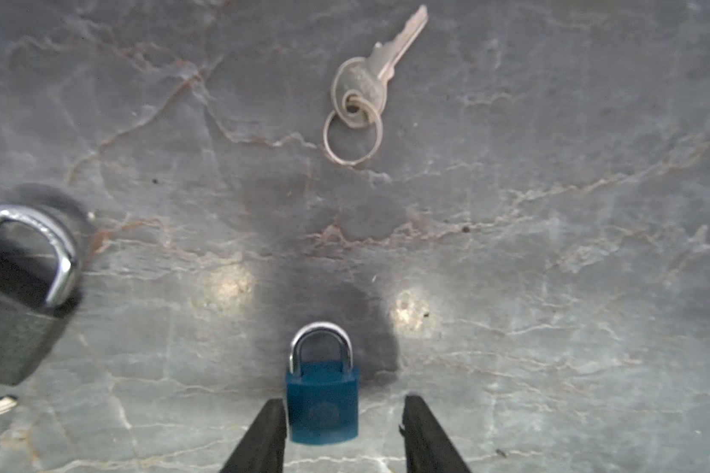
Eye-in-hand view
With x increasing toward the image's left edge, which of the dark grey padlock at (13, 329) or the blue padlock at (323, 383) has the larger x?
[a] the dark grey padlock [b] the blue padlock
a
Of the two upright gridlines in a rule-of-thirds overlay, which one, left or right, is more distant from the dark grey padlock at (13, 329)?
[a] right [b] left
a
